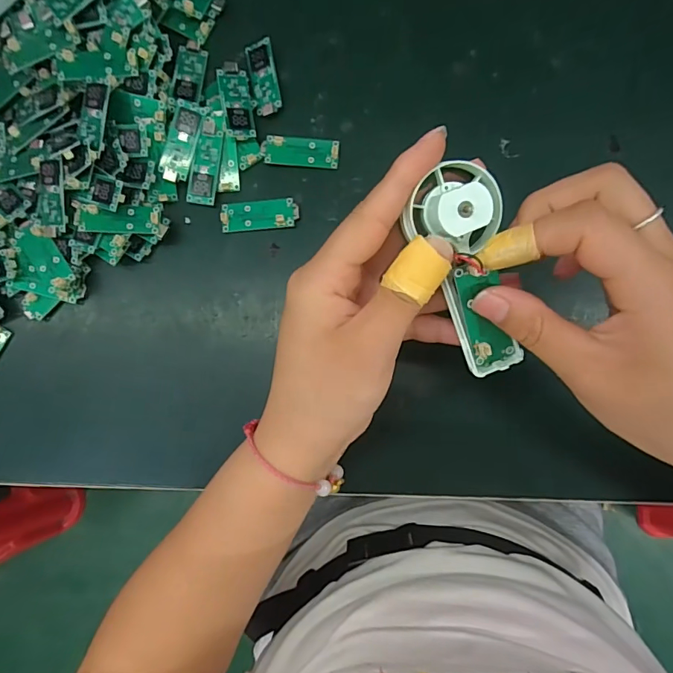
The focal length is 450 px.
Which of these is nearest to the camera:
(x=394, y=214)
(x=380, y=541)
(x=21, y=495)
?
(x=394, y=214)

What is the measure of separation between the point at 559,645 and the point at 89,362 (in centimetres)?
32.5

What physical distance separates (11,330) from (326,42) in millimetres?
287

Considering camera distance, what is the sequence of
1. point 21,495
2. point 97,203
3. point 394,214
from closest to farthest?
point 394,214 → point 97,203 → point 21,495

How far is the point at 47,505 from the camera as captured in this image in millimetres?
975

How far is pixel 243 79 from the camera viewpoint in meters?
0.297

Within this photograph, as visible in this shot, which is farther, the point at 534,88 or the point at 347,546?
the point at 347,546

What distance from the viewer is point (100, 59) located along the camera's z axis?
0.279 m

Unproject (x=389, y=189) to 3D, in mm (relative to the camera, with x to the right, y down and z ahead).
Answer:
(20, -57, 174)

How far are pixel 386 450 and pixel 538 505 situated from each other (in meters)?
0.208

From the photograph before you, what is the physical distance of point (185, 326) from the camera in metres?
0.295

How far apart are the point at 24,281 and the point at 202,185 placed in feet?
0.437

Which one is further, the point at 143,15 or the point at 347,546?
the point at 347,546

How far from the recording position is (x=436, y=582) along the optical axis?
0.293m

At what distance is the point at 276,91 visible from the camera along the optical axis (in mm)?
296

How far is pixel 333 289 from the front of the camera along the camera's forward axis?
18.4 cm

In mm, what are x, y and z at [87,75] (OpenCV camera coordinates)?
(-152, -159, 275)

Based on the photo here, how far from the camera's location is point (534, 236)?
0.544ft

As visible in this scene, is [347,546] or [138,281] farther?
[347,546]

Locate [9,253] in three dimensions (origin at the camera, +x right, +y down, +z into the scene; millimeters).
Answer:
(-211, -54, 291)

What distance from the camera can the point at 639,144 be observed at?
281mm

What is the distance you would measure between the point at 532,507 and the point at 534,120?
314 mm

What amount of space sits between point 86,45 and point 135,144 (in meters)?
0.068
